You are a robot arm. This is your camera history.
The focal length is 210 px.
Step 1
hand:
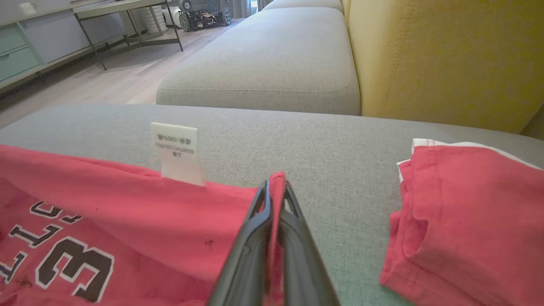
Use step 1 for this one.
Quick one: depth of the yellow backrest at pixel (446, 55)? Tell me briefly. About 0.331 m.
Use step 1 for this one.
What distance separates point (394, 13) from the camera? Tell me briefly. 0.345 m.
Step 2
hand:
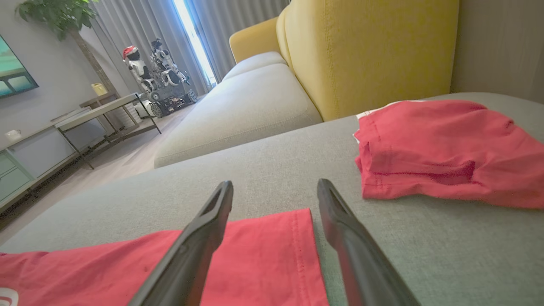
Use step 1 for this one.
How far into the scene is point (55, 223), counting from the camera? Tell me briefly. It's about 0.194 m away.
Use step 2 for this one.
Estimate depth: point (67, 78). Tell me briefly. That's 2.499 m.
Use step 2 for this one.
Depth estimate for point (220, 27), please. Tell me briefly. The camera is 3.142 m from point (220, 27).
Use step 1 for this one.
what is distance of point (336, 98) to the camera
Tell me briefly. Roughly 0.487 m from the viewpoint.
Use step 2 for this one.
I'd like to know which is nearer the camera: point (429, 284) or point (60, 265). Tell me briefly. Point (429, 284), by the look of it.
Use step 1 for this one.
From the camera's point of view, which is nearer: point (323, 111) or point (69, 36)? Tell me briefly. Point (323, 111) is closer to the camera.
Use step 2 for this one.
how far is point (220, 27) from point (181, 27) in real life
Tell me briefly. roughly 0.593 m
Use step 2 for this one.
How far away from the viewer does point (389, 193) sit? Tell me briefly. Approximately 0.195 m.
